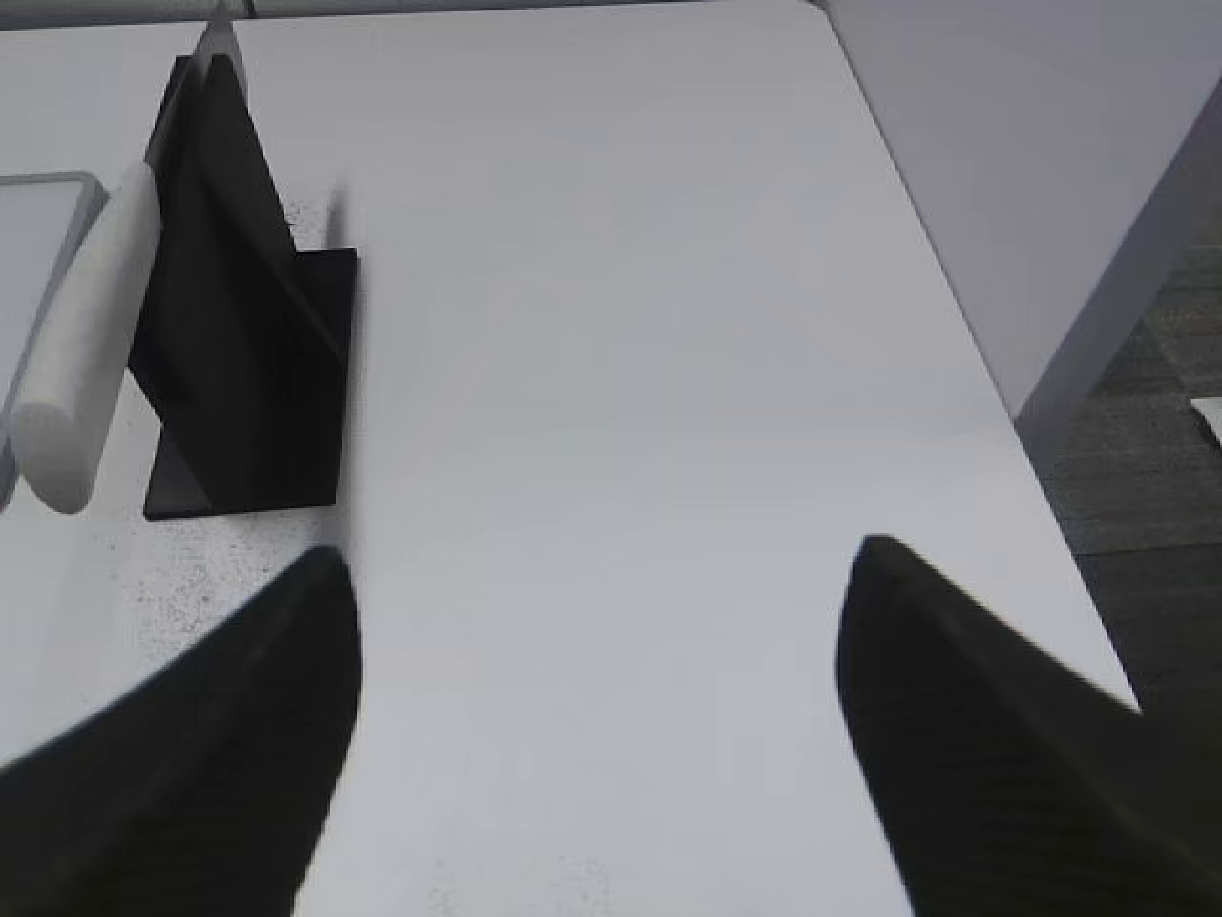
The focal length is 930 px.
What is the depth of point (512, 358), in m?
0.453
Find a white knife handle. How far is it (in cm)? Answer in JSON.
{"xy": [62, 411], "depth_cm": 24.8}
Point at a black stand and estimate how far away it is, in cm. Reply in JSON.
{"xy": [239, 352], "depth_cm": 38.2}
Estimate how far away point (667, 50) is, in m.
0.607
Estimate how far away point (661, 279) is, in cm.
48.5
